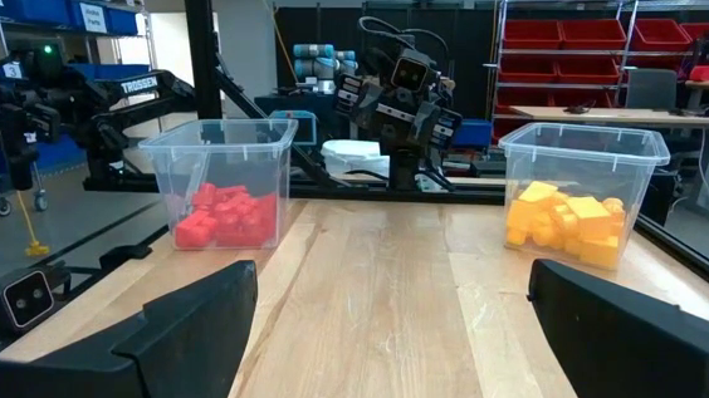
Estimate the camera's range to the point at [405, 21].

about 4.77 m

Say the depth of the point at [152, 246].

about 0.57 m

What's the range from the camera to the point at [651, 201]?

about 2.35 m

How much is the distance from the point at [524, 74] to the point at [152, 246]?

about 4.46 m

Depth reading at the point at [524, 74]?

about 4.27 m

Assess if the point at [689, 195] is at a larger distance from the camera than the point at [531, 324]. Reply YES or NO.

YES

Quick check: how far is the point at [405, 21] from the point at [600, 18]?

about 2.07 m

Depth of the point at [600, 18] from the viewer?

about 4.26 m

